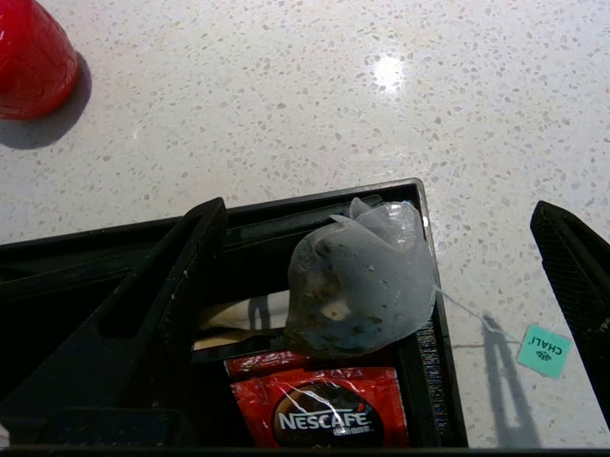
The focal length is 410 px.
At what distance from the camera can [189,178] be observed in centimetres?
26.3

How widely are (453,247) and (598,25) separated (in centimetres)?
16.0

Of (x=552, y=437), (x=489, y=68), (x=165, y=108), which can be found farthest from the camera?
(x=165, y=108)

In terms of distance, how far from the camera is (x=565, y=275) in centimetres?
9.6

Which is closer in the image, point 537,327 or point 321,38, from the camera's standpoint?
point 537,327

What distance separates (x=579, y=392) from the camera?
0.188 meters

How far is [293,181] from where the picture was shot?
9.75 inches

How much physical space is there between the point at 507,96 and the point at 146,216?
8.88 inches

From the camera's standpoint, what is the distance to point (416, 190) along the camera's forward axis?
214 mm

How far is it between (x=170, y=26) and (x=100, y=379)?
0.286m

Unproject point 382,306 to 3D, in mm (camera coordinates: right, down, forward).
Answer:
(21, 21, 110)

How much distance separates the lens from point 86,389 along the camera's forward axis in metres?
0.070

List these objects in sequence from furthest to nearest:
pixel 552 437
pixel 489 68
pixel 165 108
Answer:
pixel 165 108, pixel 489 68, pixel 552 437

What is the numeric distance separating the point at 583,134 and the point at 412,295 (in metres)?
0.178

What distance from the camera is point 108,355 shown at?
7.6cm

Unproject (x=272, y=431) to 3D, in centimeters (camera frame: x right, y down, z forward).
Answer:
(-1.3, 8.3, 17.0)

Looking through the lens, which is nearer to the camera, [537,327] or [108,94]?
[537,327]

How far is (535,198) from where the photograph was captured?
215 mm

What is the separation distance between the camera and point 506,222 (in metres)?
0.215

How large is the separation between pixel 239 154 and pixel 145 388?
19.9 centimetres

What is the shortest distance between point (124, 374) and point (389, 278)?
0.064 m

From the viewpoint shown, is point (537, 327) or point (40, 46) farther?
point (40, 46)

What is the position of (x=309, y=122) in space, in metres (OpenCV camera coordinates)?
(0.004, -0.065, 0.256)
